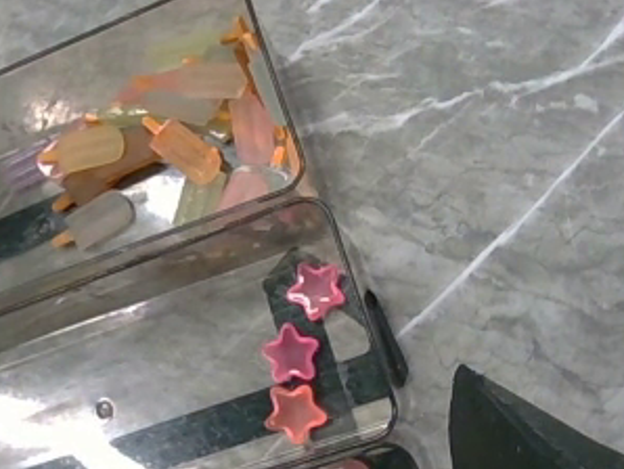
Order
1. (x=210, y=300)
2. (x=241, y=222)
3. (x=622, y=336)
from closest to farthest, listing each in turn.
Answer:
(x=241, y=222), (x=622, y=336), (x=210, y=300)

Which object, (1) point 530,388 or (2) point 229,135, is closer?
(1) point 530,388

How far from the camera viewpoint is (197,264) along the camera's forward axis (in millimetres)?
323

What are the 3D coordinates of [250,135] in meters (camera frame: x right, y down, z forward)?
(-0.024, -0.038, 0.318)

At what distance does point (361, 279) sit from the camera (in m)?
0.31

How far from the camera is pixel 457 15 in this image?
323 millimetres

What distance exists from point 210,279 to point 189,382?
4.1cm

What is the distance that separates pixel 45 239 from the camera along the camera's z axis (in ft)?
1.10

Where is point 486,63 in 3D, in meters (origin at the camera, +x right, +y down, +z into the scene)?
(0.064, -0.063, 0.319)

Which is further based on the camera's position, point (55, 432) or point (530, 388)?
point (55, 432)

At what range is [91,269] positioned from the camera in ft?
0.90

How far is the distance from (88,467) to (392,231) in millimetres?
151

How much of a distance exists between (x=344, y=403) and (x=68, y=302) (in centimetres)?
11.9

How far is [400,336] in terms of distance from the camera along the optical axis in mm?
307

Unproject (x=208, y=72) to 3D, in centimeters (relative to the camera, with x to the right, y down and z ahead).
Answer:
(-3.9, -6.0, 30.8)

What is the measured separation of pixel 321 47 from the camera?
0.33 meters

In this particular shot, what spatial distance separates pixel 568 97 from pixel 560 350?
0.301 feet

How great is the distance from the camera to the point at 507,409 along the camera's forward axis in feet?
0.40

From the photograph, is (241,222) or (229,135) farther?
(229,135)

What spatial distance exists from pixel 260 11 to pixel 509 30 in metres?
0.10

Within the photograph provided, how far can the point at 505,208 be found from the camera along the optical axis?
0.31 metres

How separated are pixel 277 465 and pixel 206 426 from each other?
0.03 m

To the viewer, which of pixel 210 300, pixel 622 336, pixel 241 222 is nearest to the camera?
pixel 241 222
